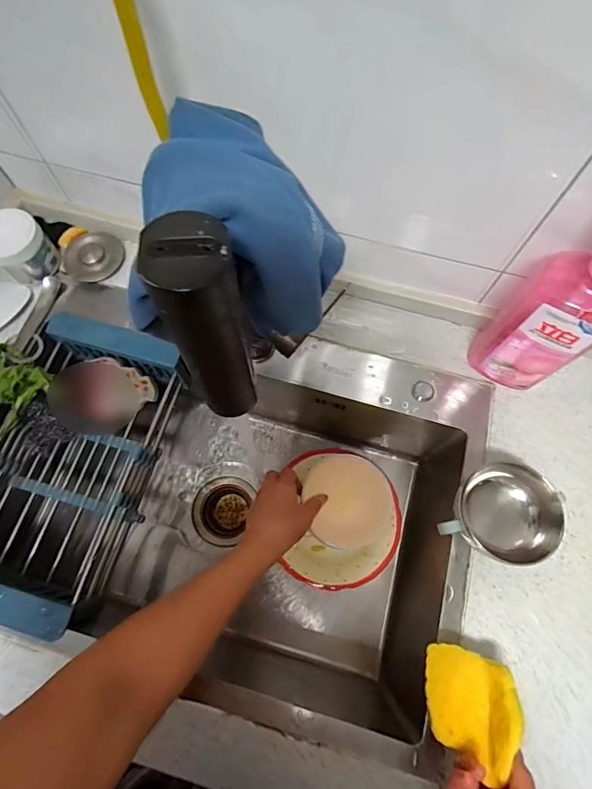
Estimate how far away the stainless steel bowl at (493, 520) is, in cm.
47.8
